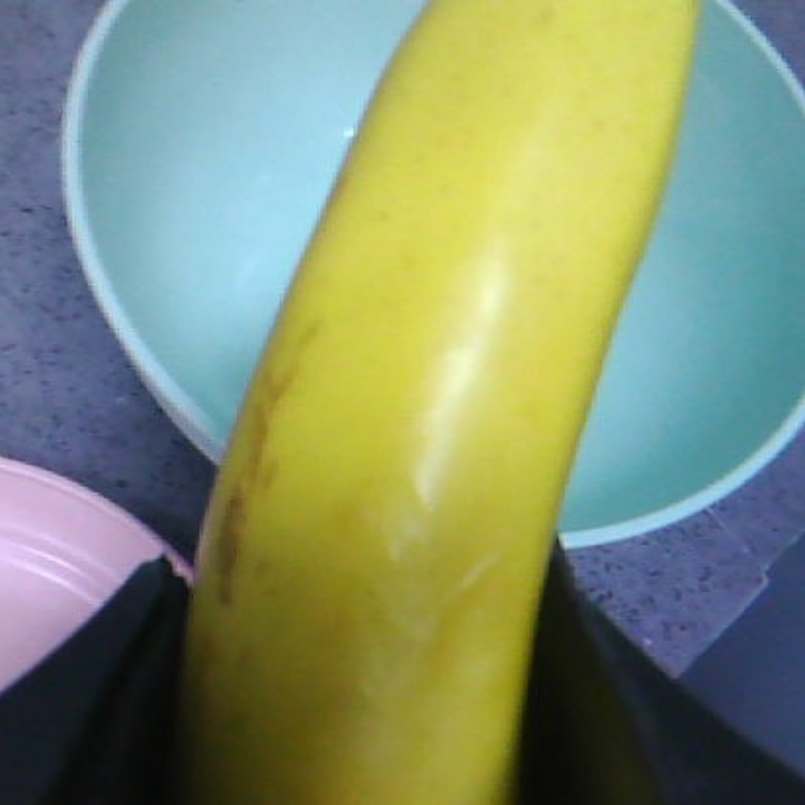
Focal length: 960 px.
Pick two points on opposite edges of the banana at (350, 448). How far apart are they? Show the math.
Physical size ≈ 3.6 cm
Edge pixels: (237, 423), (561, 497)
Size in pixels = sqrt((561 - 237)^2 + (497 - 423)^2) = 332 px
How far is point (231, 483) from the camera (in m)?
0.10
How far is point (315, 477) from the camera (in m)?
0.09
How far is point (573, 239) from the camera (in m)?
0.10
